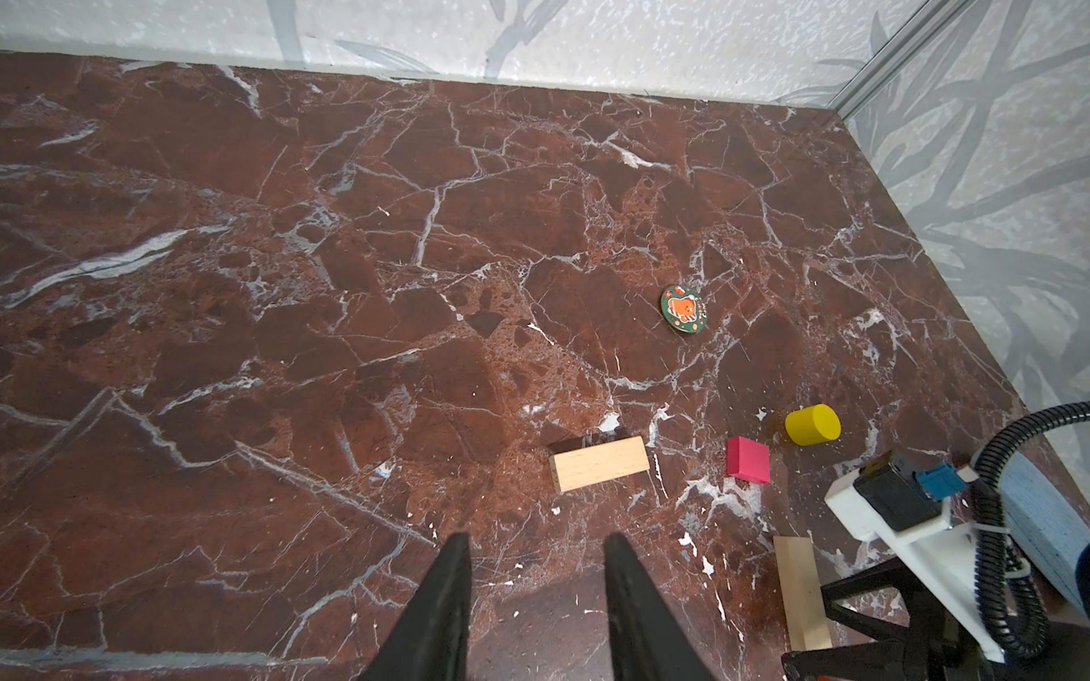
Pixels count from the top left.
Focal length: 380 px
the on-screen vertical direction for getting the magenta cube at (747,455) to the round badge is up
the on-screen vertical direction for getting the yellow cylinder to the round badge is up
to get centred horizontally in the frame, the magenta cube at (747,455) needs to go left.
